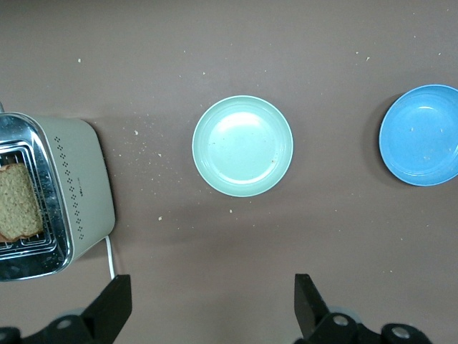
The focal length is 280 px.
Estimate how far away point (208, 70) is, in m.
0.545
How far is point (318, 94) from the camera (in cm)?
54.9
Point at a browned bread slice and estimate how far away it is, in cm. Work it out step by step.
Position in the image: (21, 222)
Edges: (21, 163), (21, 238)
Size in pixels = 238 - 163 = 75 px
Real size: about 11.1 cm
Distance = focal length * real size / size in pixels = 280 * 11.1 / 75 = 41.4 cm
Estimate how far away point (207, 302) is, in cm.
61.3
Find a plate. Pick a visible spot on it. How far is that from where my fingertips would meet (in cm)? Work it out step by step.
Where the fingertips would meet: pixel (213, 279), depth: about 16.4 cm
Plate: pixel (242, 140), depth: about 55.8 cm
Forward = object depth - fingertip depth = 55.8 - 16.4 = 39.4 cm
Right of the fingertips: about 3.2 cm
Down from the fingertips: about -13.2 cm
Straight-line distance = sqrt(forward^2 + right^2 + down^2) = sqrt(39.4^2 + 3.2^2 + (-13.2)^2) = 41.7 cm
